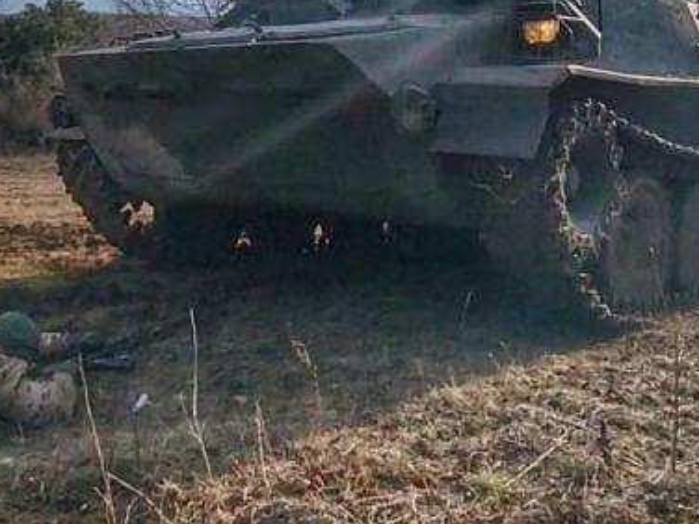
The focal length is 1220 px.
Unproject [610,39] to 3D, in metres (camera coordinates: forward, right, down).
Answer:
(6.04, 1.26, -1.09)

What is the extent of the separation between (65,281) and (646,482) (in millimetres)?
4367

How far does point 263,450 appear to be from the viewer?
12.5 feet

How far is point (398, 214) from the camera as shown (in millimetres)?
5786

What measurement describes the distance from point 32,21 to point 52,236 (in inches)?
814

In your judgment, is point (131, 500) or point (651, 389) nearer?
point (131, 500)

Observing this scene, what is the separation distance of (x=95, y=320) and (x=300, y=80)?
1.77 m

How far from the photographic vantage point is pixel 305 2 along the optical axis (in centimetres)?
671

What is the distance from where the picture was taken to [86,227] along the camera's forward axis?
10.1m

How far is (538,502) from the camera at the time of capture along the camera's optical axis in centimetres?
348

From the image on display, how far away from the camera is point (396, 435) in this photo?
4.11 m

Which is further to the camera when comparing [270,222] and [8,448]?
[270,222]

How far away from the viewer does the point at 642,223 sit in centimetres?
636

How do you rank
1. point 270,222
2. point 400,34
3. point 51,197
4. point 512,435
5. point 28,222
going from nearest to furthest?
point 512,435 → point 400,34 → point 270,222 → point 28,222 → point 51,197

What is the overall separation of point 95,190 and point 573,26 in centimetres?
306

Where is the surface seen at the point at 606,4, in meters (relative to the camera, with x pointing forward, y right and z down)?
(6.10, 1.26, -1.27)

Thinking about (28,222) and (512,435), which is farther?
(28,222)

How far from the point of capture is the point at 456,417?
4.32m

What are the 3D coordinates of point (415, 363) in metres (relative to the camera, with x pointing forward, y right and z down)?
(5.17, 0.27, 0.42)

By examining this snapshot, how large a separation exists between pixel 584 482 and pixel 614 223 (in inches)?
96.7

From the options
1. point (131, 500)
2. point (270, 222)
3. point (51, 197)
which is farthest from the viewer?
point (51, 197)

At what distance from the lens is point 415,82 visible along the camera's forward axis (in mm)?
5160

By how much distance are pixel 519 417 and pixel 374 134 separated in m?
1.62
